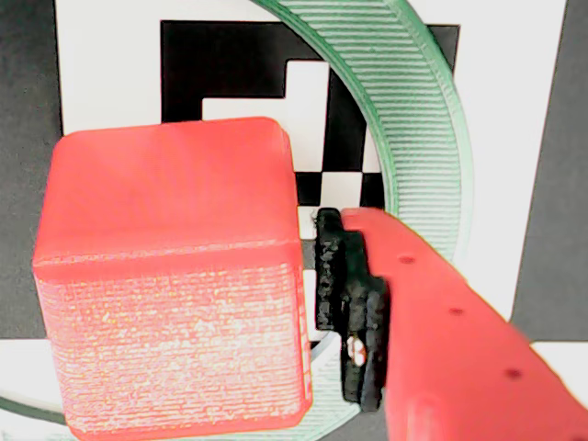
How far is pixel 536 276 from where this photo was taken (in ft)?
0.176

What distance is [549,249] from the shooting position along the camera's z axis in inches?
2.07
